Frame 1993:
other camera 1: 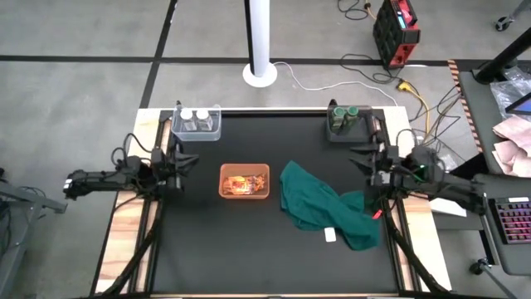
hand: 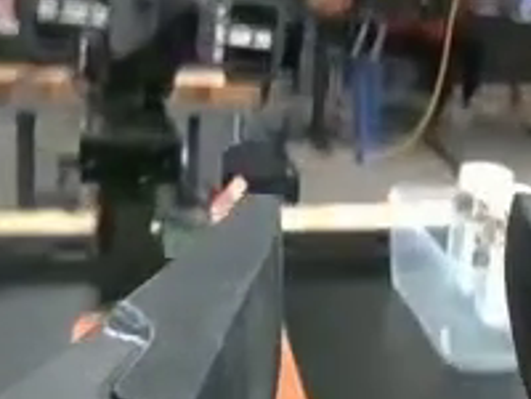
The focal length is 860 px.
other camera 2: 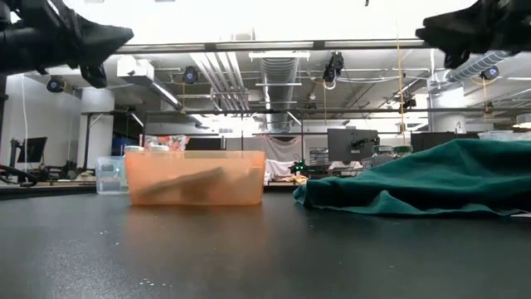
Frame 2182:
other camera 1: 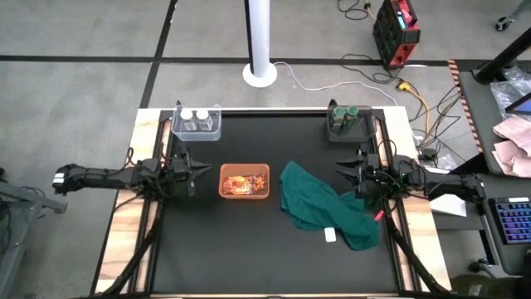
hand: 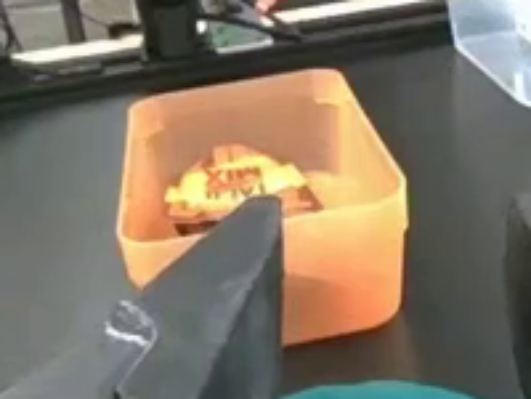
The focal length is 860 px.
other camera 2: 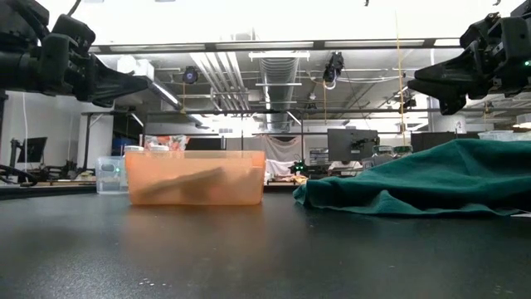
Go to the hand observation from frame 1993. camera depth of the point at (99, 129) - 29.6 inches.
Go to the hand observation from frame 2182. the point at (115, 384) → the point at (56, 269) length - 17.3 inches.
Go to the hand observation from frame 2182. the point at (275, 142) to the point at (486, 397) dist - 9.3 inches.
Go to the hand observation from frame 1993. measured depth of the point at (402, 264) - 30.3 inches.
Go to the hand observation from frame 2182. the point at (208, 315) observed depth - 3.0 inches.
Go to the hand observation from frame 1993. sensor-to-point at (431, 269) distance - 27.5 inches.
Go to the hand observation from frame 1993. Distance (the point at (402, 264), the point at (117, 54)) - 12.6 inches.
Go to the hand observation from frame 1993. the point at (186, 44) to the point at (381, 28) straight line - 149.5 inches.
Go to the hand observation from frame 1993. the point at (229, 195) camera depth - 34.4 inches.
